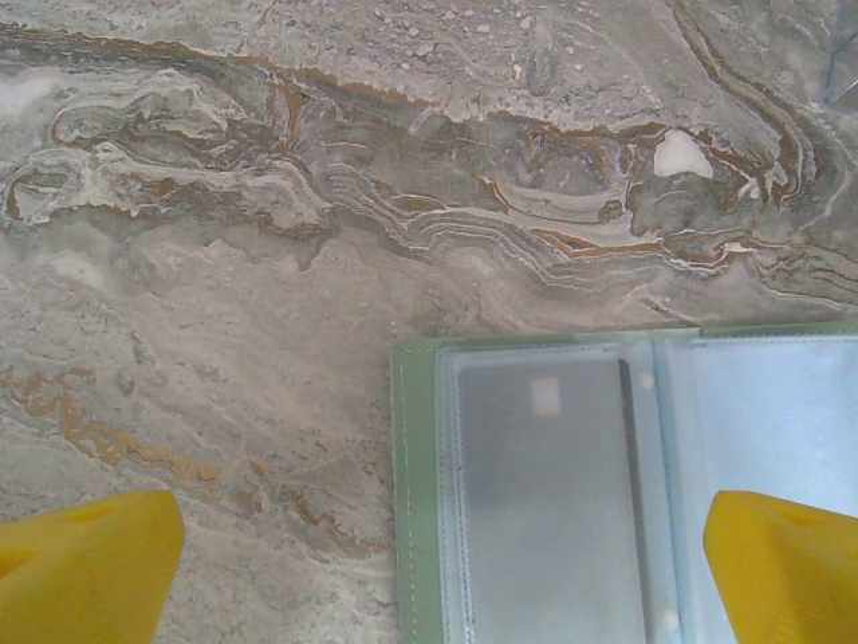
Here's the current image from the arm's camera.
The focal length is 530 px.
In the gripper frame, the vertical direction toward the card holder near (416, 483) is down.
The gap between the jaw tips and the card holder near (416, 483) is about 6.9 cm.
